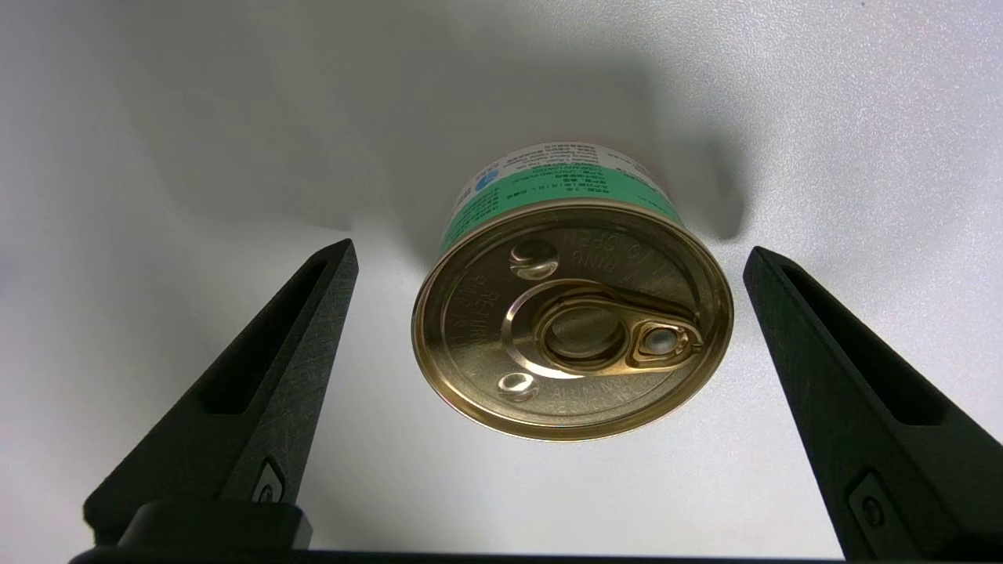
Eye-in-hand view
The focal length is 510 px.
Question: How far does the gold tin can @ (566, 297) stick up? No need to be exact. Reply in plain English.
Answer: It's 0.04 m tall.

